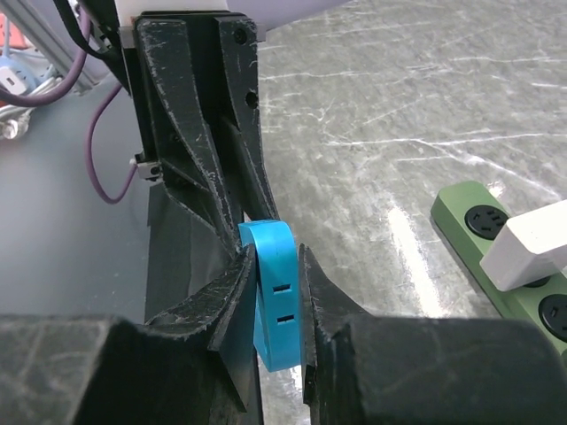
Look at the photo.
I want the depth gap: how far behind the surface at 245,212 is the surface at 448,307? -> Around 9.1 cm, I think.
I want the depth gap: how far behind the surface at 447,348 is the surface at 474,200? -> Around 28.0 cm, I think.
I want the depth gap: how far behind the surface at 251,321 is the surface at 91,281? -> Around 31.8 cm, I think.
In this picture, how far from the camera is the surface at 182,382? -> It's roughly 5.2 cm from the lens.
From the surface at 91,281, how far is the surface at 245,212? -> It's about 30.9 cm.
